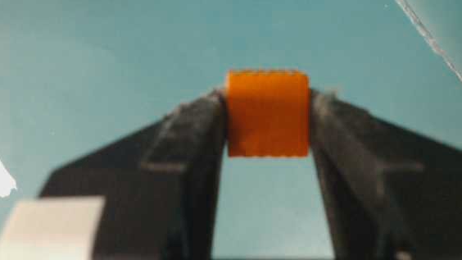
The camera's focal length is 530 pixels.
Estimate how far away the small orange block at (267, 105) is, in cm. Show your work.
True size ≈ 2.2 cm
Endpoints: (267, 70), (267, 155)
Size in pixels = 155 - 70 = 85 px
Distance = focal length * true size / size in pixels = 530 * 2.2 / 85 = 13.7 cm
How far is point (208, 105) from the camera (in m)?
0.131
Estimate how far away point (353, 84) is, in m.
0.361
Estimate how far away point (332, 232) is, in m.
0.125
